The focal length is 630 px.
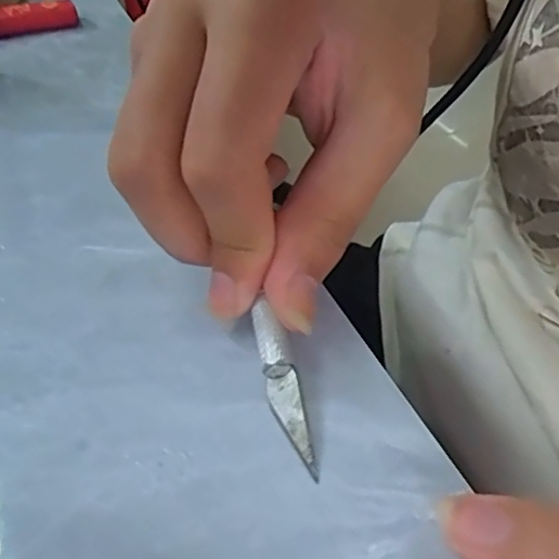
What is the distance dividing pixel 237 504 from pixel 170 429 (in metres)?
0.022

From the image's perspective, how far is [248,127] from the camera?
127 mm

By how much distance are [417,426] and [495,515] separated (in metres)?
0.027

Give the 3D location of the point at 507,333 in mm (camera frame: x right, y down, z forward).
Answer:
(100, 23, 281)

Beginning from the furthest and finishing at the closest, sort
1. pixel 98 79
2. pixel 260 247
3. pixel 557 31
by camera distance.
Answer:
pixel 98 79 > pixel 557 31 > pixel 260 247

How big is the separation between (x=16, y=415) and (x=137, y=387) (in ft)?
0.086

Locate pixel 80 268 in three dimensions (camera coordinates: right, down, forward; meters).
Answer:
(-0.055, -0.003, 0.173)

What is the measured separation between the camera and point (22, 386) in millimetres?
144

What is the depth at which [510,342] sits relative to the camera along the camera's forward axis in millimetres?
280

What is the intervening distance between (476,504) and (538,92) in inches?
6.20

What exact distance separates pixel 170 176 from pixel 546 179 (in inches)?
6.39

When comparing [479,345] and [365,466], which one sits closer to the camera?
[365,466]

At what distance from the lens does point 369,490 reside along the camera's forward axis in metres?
0.130

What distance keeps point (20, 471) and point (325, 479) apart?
62 millimetres

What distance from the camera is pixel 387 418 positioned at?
143 mm

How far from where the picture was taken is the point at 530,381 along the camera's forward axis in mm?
273

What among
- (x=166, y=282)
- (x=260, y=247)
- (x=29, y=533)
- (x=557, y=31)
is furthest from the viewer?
(x=557, y=31)

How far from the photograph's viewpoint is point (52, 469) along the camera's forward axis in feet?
0.423

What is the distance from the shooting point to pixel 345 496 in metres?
0.129

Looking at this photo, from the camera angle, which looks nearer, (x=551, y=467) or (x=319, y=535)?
(x=319, y=535)

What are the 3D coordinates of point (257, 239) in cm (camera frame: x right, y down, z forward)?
(-0.5, -0.9, 14.0)

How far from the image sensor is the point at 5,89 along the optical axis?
0.245 metres
